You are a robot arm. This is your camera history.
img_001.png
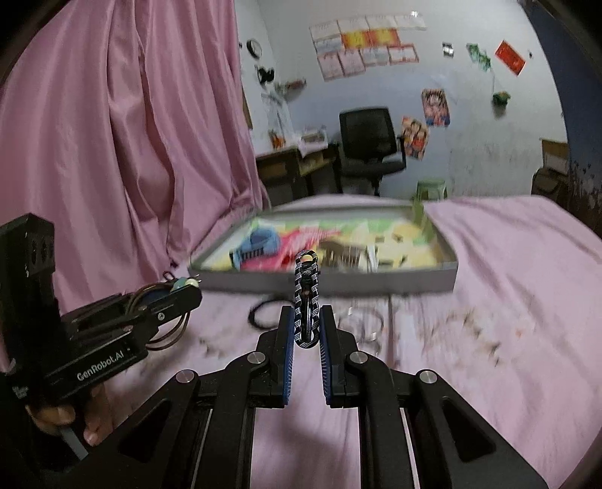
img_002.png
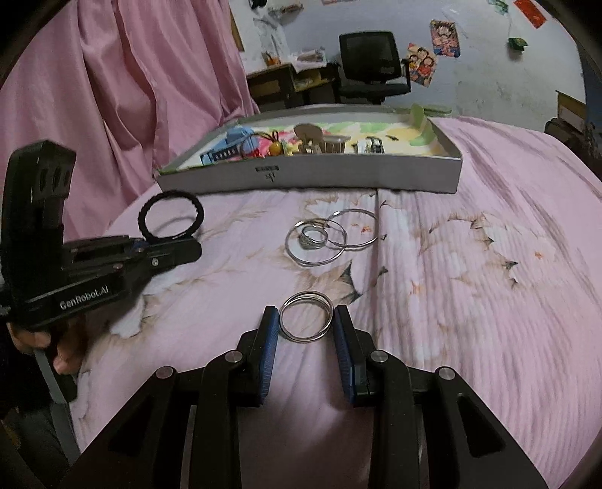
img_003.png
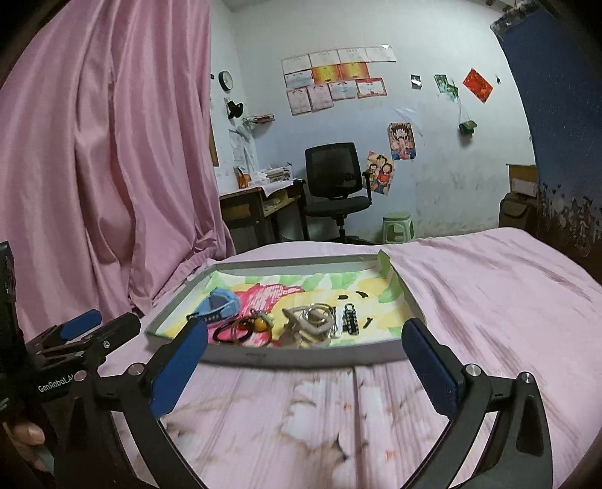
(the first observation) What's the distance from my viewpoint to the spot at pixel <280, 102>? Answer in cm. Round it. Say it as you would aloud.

one hundred seventy-seven centimetres

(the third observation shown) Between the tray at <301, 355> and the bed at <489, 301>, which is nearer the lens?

the tray

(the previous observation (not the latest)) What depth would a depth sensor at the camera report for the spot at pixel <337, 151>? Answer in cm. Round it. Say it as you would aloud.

twenty-one centimetres

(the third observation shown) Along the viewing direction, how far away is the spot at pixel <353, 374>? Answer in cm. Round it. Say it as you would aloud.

twenty-one centimetres

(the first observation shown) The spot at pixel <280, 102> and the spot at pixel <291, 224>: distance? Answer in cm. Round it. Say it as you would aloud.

one hundred eighty-five centimetres

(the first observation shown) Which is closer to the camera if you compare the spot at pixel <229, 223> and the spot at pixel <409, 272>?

the spot at pixel <409, 272>

